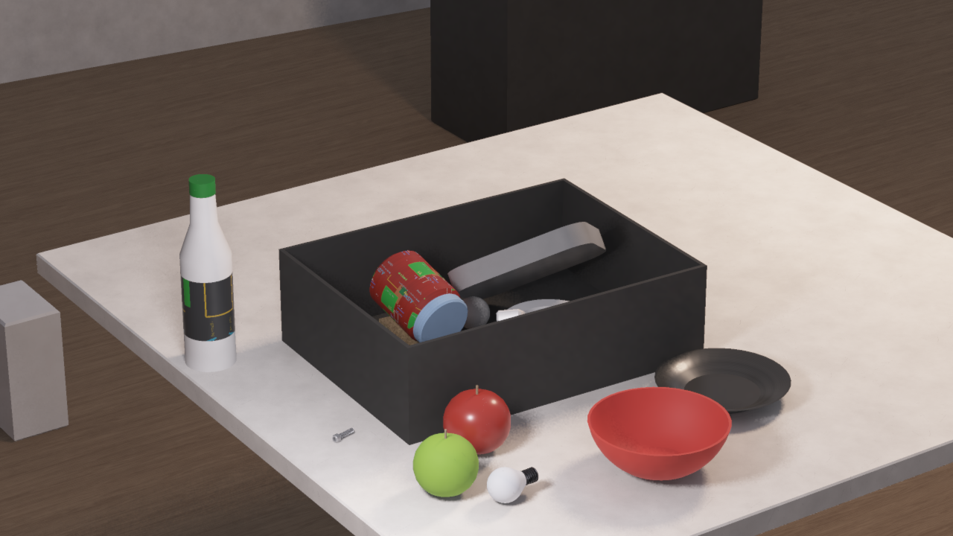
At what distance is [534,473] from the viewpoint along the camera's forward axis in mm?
2783

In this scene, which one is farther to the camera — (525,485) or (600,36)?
(600,36)

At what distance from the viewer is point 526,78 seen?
527.1 centimetres

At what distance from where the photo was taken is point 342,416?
2947 mm

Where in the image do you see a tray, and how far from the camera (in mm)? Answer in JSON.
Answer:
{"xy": [528, 261], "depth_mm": 3041}

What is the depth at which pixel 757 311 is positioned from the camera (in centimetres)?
318.8

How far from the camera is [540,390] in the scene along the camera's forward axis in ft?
9.711

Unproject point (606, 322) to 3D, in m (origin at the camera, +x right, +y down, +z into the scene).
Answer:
(0.147, 0.062, 2.975)

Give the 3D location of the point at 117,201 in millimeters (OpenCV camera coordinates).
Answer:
(-708, -131, 5167)

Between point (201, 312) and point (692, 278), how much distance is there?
566mm

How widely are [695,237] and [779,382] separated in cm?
43.4

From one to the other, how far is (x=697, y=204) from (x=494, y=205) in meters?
0.384

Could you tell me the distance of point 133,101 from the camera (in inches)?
222.38

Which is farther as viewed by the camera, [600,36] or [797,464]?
[600,36]

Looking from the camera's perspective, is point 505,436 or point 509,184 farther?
point 509,184

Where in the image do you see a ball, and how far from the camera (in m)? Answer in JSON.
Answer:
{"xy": [476, 312], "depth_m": 3.114}

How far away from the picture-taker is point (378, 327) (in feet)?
9.467

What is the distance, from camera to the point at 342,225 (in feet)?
11.212

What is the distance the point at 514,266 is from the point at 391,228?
7.06 inches
